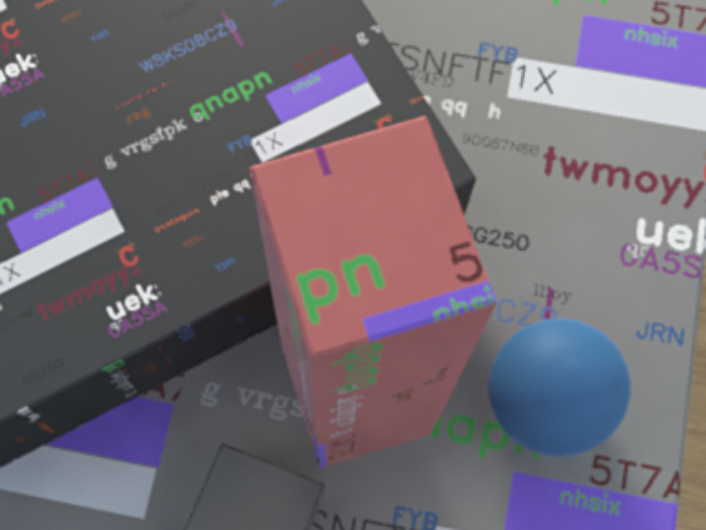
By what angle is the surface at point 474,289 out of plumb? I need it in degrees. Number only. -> 90
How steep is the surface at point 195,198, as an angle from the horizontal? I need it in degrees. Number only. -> 0
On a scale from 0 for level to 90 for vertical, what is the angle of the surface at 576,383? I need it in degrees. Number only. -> 10
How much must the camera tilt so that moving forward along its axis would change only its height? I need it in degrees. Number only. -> 21
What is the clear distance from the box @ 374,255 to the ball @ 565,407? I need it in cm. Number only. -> 2
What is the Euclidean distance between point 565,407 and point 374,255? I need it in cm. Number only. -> 11
